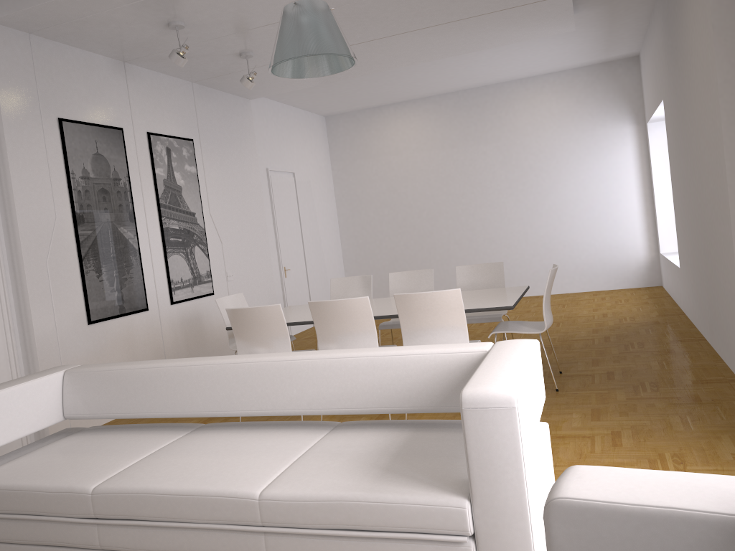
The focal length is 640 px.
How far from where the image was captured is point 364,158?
11.2m

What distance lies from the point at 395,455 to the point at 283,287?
6.91 metres

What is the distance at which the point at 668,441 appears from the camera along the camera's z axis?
3.58m

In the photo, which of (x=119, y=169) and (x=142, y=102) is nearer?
(x=119, y=169)

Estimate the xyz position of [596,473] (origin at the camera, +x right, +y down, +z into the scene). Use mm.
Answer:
(463, 427, 1286)

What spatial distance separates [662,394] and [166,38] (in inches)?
198

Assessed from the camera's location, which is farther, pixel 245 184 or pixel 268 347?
pixel 245 184

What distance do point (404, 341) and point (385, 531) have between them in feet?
8.01

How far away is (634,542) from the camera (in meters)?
1.15

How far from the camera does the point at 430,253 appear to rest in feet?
35.8

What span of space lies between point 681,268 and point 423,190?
4.69m

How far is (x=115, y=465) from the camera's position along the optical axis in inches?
107

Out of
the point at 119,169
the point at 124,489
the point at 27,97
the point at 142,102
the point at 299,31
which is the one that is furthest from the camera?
the point at 142,102

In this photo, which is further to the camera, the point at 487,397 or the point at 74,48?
the point at 74,48

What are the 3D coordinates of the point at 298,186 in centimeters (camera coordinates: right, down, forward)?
(-109, -119, 1004)

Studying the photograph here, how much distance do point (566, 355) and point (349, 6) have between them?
12.2 ft

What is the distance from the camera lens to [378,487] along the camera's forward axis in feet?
7.03

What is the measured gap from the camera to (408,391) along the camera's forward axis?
2.68m

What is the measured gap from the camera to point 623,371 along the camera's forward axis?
514cm

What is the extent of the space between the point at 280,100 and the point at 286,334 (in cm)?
570

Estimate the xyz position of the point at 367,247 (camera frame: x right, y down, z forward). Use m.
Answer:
(0.01, -0.25, 11.29)

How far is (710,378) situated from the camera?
4.68 m

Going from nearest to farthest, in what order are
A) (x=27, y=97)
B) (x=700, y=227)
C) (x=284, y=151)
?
(x=27, y=97)
(x=700, y=227)
(x=284, y=151)
